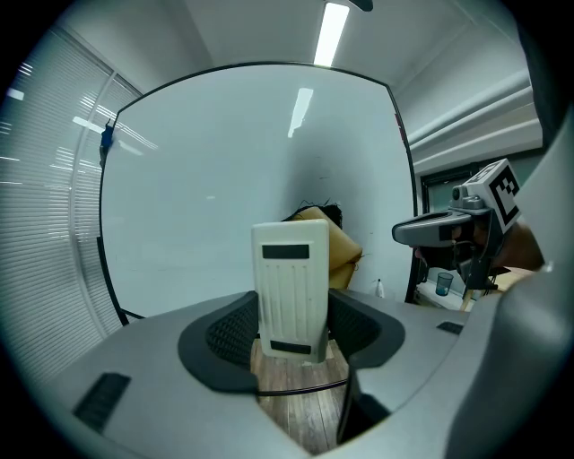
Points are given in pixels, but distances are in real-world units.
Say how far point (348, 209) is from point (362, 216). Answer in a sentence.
The actual distance between point (348, 209) and point (362, 216) is close to 49 millimetres.
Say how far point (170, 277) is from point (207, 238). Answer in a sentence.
The actual distance between point (170, 277) and point (207, 238) is close to 186 millimetres.
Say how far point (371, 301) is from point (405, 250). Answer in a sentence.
The actual distance between point (371, 301) and point (405, 250) is close to 461 millimetres.
